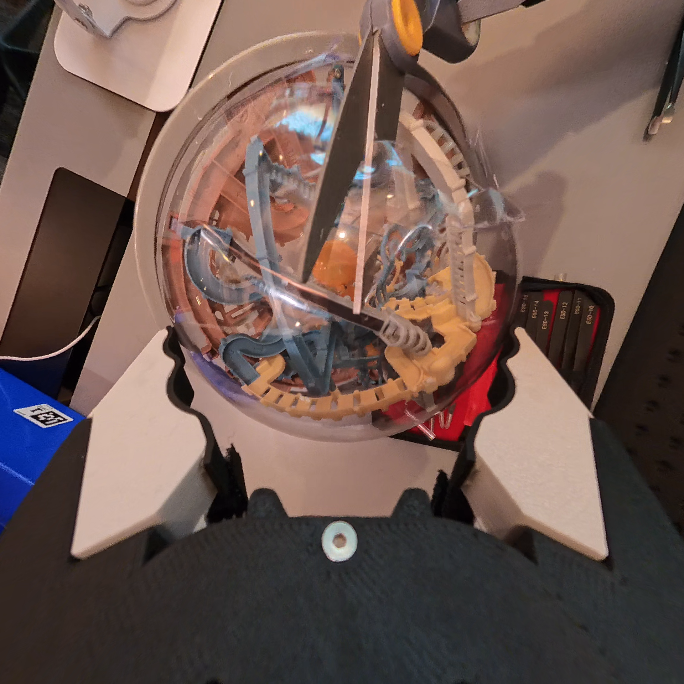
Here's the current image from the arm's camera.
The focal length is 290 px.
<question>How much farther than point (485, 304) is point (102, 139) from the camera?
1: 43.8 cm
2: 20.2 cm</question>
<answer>2</answer>
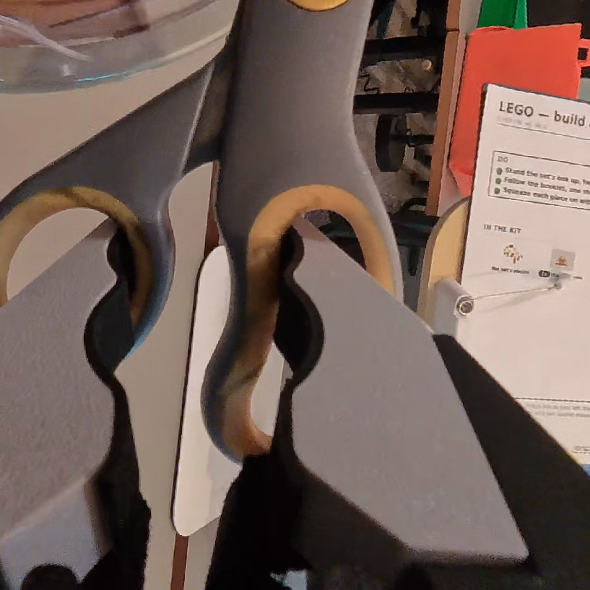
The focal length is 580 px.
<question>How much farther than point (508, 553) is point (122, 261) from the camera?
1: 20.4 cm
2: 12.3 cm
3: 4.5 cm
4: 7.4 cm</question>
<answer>3</answer>
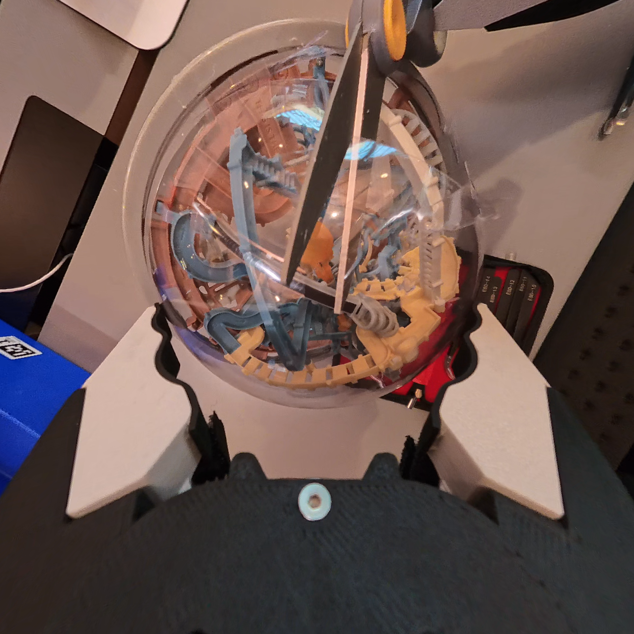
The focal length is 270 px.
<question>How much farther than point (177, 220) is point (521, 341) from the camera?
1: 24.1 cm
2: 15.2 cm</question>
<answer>2</answer>
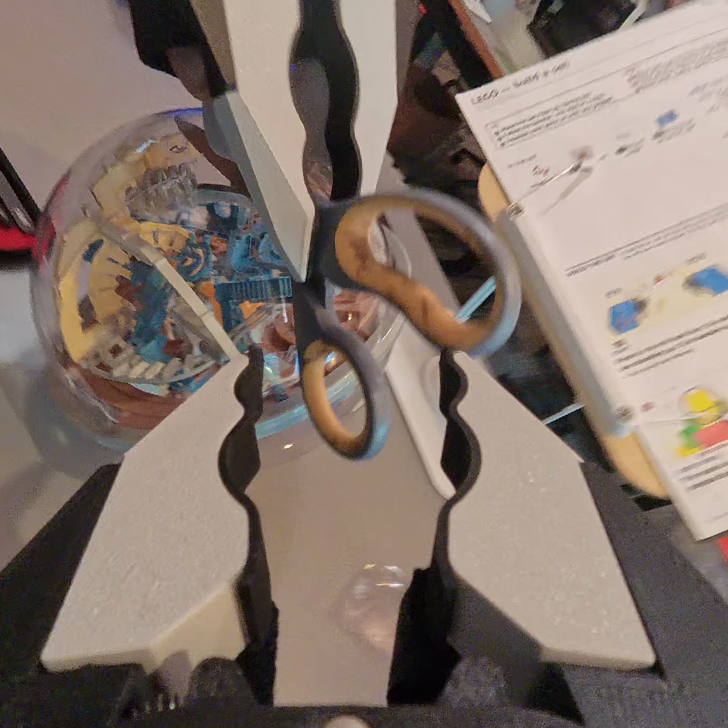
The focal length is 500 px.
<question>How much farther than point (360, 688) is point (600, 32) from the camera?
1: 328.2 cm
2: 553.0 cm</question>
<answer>1</answer>
